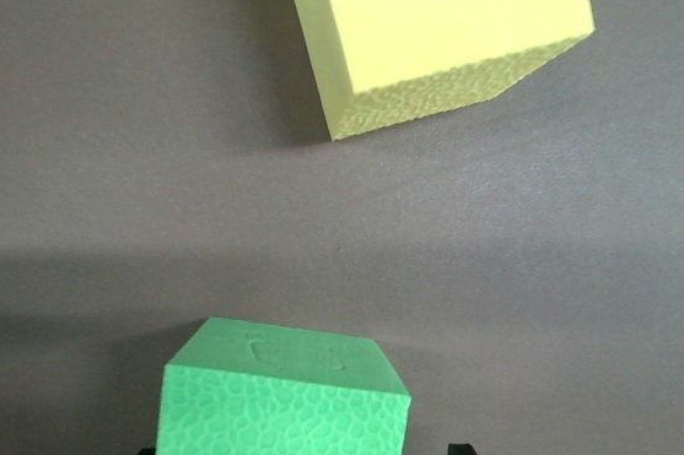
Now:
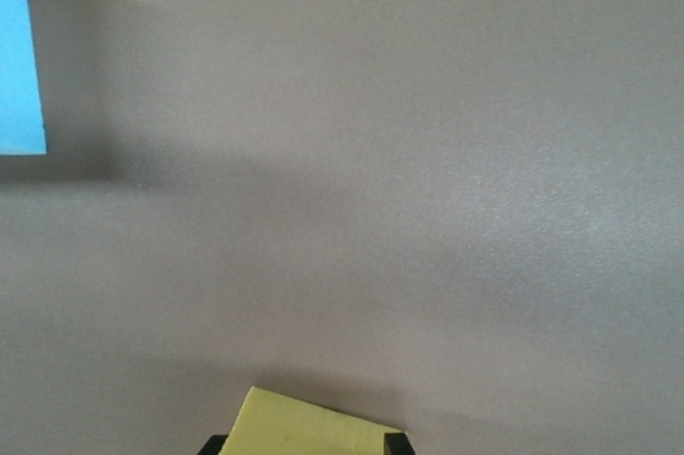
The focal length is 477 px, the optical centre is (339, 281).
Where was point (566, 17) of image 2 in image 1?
out of view
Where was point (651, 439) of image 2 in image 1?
[651, 113]
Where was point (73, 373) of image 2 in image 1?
[27, 156]
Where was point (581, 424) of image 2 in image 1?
[579, 110]
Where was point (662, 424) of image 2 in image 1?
[658, 95]
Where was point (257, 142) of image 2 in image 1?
out of view
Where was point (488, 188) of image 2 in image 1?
out of view
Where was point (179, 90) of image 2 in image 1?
out of view
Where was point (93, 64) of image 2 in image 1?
out of view
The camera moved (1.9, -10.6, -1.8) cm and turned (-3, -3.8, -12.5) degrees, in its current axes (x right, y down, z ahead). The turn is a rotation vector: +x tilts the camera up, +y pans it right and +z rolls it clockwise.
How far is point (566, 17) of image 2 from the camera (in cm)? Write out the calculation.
In image 1: out of view, so can't triangulate
Depth ≈ 15.9 cm
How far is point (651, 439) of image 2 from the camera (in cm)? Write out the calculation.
In image 1: (651, 113)
Lens distortion: small
Corrected for the turn = (651, 113) rotated by (3, 3.8, 12.5) degrees = (738, 156)
Parallax in y = 156 − 439 = -283 px
Pixels from centre = 156 − 281 = -125 px
Depth = (focal length × move down − pixels from centre × move ahead) ÷ parallax = (477 × (-10.6) − (-125) × (-1.8)) ÷ (-283) = (-5056.2 − 225) ÷ (-283) = -5281.2 ÷ (-283) = 18.7 cm
